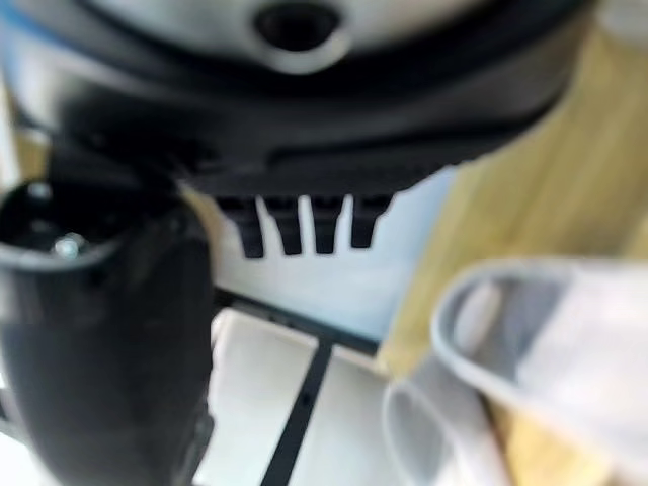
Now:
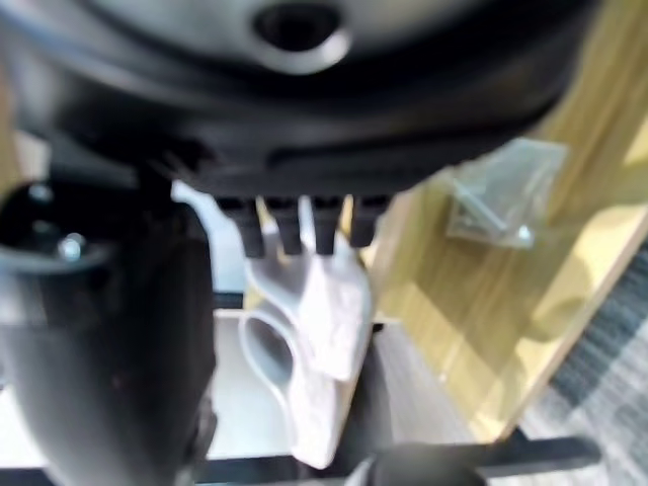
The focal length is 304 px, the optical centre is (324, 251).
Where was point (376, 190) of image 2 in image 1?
on the gripper
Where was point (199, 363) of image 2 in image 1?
on the gripper
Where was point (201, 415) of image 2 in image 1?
on the gripper
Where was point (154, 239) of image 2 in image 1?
on the gripper
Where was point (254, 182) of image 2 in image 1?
on the gripper
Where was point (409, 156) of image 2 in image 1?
on the gripper
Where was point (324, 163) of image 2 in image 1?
on the gripper
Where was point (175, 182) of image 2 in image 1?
on the gripper
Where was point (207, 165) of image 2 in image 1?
on the gripper
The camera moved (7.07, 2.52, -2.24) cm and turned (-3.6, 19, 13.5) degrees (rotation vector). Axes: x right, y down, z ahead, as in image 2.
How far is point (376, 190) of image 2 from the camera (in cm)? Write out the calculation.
In image 1: it moves with the camera, so can't triangulate
Depth by eye ≈ 7.4 cm
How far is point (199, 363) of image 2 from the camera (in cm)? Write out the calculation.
In image 1: it moves with the camera, so can't triangulate
Depth by eye ≈ 8.5 cm
